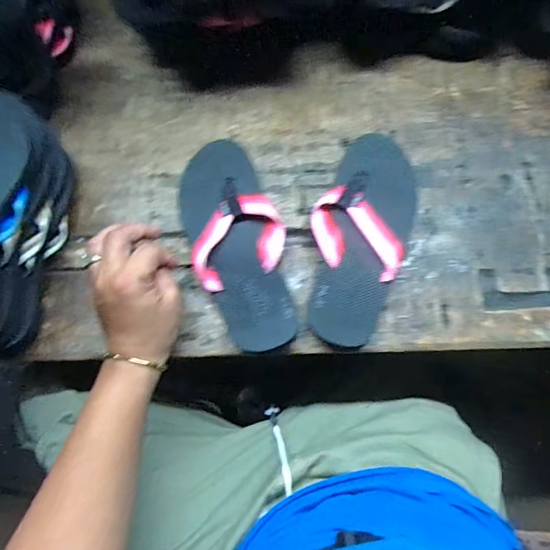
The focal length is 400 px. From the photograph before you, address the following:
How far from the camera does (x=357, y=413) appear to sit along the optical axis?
48.7cm

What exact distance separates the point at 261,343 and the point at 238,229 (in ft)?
0.40

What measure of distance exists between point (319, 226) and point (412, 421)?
0.833 ft

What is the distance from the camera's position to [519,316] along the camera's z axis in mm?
428

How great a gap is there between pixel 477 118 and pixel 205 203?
361 mm

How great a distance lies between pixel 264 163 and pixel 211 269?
0.495ft

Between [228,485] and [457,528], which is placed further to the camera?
[228,485]

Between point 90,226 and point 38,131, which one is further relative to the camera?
point 90,226

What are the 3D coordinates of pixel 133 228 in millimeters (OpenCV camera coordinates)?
(-138, -45, 384)

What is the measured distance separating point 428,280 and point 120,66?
18.24 inches

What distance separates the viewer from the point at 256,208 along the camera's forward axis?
42.0cm

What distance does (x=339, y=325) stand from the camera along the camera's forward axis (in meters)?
0.42

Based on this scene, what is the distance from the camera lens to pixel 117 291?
34.5cm

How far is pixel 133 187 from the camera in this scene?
0.47 metres

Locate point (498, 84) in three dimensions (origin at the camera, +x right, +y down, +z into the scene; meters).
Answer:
(0.295, -0.251, 0.521)

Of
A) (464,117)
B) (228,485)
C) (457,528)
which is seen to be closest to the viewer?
(457,528)

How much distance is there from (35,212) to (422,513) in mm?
481

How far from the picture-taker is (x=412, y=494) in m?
0.39

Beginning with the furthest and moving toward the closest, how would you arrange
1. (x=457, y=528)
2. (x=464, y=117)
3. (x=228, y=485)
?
(x=464, y=117)
(x=228, y=485)
(x=457, y=528)

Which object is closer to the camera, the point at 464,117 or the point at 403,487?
the point at 403,487

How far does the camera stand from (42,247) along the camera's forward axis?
1.331 ft

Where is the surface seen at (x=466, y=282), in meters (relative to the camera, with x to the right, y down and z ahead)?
(0.214, 0.008, 0.442)

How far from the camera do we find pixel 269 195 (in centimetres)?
45.9
